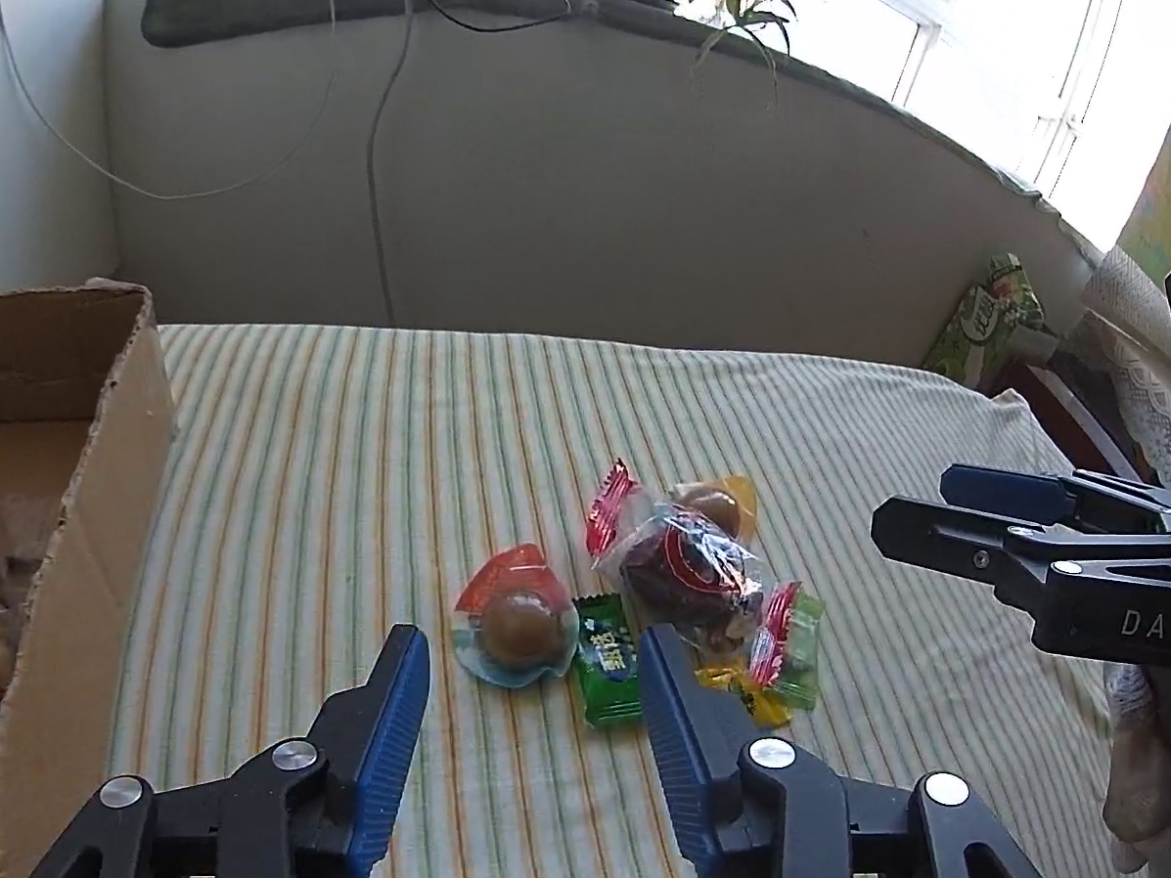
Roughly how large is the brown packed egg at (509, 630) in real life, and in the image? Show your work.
Real span ~ 2.5 cm
Endpoints: (477, 636), (560, 622)
Span in the image = sqrt((560 - 477)**2 + (636 - 622)**2) = 84 px
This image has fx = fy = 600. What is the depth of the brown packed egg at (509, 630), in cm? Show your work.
Distance = focal length * real span / span in the image = 600 * 2.5 / 84 = 17.9 cm
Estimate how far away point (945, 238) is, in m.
0.676
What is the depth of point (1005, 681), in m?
0.203
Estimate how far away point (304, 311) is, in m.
0.613
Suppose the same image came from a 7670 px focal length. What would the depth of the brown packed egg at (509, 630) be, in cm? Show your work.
Distance = focal length * real span / span in the image = 7670 * 2.5 / 84 = 228.3 cm
